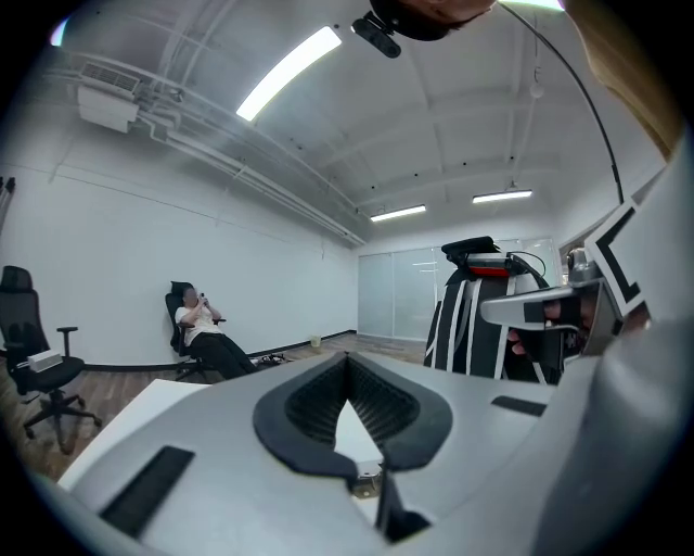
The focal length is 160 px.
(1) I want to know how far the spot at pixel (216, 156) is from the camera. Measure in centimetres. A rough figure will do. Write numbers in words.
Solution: One hundred fifty centimetres.
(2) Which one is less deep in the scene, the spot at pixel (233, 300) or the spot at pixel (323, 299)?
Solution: The spot at pixel (233, 300).
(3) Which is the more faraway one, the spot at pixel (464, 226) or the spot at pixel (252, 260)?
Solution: The spot at pixel (464, 226).
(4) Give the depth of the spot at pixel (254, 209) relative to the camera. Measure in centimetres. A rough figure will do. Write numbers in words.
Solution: Two hundred fifty-two centimetres.
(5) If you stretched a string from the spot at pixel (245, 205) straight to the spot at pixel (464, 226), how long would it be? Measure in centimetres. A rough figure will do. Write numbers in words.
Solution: Four hundred eighty-two centimetres.
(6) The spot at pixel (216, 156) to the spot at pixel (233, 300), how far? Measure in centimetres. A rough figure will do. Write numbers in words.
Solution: Two hundred three centimetres.
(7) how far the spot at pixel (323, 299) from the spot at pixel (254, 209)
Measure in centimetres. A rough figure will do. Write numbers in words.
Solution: Two hundred forty-nine centimetres.
